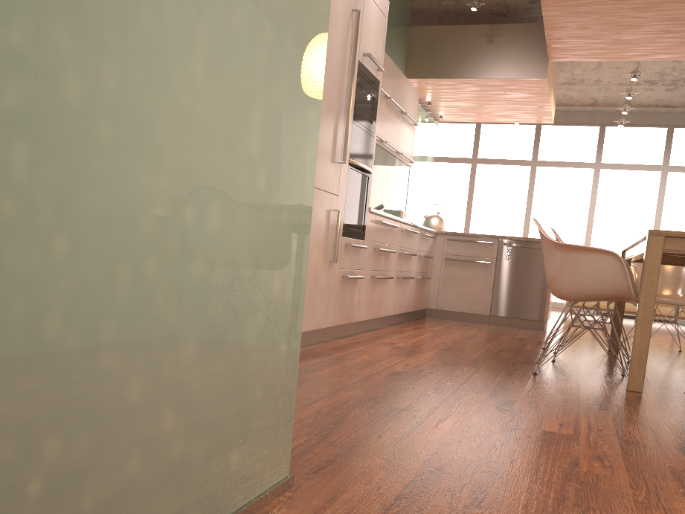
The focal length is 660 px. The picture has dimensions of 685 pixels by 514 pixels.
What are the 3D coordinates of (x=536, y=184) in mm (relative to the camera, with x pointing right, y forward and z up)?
(3327, 11455, 1234)

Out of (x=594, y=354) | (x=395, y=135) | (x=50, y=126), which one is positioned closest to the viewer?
(x=50, y=126)

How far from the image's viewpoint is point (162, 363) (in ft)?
3.16

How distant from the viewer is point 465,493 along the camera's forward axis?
152cm

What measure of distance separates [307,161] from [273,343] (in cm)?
39

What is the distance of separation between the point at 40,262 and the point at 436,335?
449 centimetres

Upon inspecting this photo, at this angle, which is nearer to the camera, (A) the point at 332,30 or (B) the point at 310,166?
(B) the point at 310,166

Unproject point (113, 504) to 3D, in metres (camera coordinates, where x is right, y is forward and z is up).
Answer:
(-0.32, 0.87, -0.34)

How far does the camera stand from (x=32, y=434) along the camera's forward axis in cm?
73

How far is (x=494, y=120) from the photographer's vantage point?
30.7 ft

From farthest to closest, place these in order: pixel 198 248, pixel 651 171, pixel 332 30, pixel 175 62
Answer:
1. pixel 651 171
2. pixel 332 30
3. pixel 198 248
4. pixel 175 62

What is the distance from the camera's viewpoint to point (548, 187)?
1139cm

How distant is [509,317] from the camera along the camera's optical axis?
6.56 meters

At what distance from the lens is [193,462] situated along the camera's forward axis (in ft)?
3.49

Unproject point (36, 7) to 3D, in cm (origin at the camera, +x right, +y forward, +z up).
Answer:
(-32, 71, 26)

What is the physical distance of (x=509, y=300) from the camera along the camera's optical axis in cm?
654

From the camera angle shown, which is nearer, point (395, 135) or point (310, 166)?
point (310, 166)

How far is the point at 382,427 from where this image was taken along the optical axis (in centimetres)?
207

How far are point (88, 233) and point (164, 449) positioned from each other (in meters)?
0.37

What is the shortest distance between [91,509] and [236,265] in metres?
0.47

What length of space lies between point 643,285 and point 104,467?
3.02 meters

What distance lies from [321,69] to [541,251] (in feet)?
17.8

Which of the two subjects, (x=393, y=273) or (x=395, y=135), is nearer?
(x=393, y=273)
